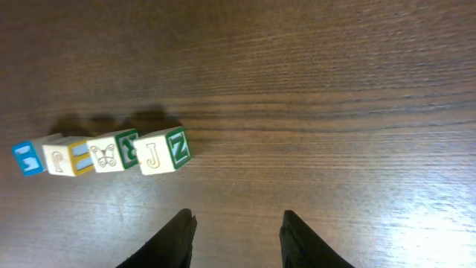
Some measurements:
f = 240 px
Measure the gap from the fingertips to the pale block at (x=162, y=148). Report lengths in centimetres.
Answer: 10.2 cm
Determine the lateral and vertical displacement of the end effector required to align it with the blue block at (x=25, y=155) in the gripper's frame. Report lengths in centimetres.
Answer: 19.8 cm left; 4.1 cm down
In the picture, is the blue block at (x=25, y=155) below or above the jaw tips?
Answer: above
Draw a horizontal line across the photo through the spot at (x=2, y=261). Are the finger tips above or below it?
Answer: above
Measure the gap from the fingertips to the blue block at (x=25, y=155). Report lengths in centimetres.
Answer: 23.6 cm
